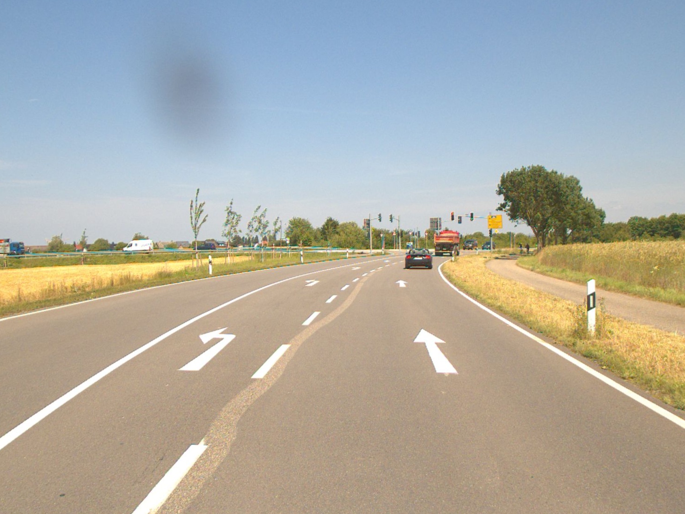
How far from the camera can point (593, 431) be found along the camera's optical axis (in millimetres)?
6238

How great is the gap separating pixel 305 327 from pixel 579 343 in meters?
4.88

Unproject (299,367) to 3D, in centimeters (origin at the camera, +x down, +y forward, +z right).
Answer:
(128, 917, -52)

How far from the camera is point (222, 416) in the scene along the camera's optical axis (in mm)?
6598

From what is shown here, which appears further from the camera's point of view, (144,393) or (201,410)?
(144,393)

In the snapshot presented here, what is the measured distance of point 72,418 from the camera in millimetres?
6489

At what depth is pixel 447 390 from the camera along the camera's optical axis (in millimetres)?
7850

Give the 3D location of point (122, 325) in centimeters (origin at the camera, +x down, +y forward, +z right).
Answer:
(123, 1413, -416)

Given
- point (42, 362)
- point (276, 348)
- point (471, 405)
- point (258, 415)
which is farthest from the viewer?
point (276, 348)

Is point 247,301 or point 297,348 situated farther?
point 247,301

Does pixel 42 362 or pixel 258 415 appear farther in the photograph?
pixel 42 362

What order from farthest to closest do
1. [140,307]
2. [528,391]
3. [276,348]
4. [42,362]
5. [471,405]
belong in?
[140,307], [276,348], [42,362], [528,391], [471,405]

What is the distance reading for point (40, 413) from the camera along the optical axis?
6.65m

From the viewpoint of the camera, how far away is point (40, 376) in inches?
338

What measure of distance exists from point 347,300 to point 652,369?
11628 millimetres

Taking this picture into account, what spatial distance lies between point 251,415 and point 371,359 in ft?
11.2

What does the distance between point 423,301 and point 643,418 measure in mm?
13538

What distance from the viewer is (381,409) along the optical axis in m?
6.96

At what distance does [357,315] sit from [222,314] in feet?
9.58

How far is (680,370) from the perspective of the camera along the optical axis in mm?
8683

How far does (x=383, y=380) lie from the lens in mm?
8360

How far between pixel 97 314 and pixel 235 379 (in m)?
8.97

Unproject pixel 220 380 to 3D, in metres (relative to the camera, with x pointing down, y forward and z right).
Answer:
(1.30, 8.34, -1.36)
